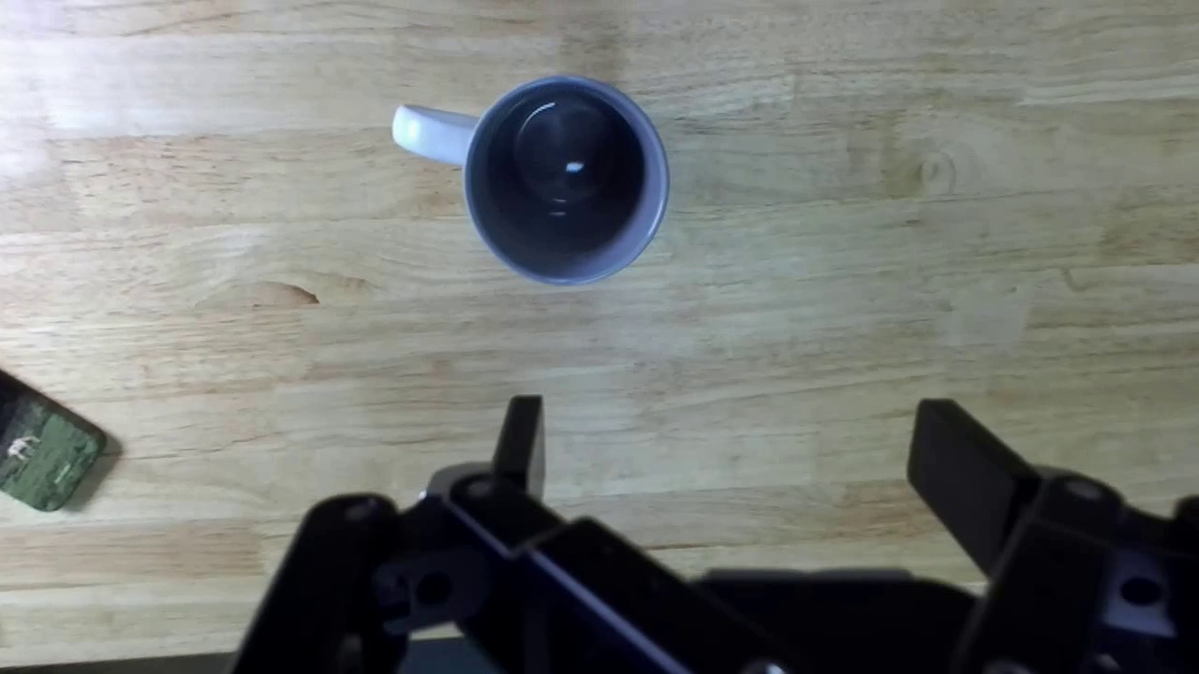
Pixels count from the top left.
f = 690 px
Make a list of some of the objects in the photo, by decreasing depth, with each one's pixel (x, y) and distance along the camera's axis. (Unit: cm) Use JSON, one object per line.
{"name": "green camouflage phone case", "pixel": [47, 450], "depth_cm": 44.3}
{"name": "white mug", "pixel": [566, 178], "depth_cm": 40.0}

